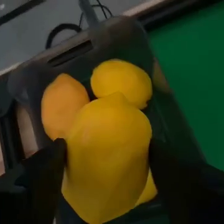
Operator: How far is the lemon at (107, 156) from the end effector fingertips?
Robot: 0.014 meters
